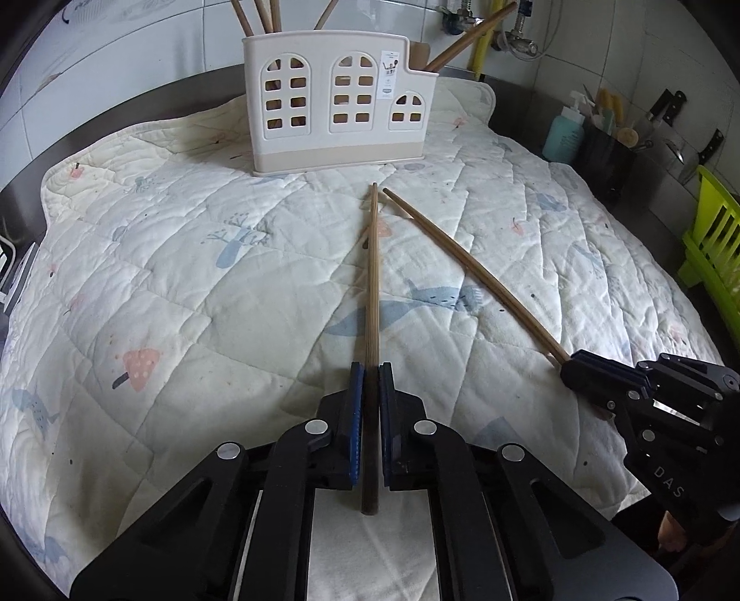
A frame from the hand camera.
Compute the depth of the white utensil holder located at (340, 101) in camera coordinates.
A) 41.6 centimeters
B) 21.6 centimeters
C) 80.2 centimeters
B
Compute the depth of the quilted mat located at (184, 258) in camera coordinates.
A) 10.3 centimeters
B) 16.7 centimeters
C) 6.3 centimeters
B
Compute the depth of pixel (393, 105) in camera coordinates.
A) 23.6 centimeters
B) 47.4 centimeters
A
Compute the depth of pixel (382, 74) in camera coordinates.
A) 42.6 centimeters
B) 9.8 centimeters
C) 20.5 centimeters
C
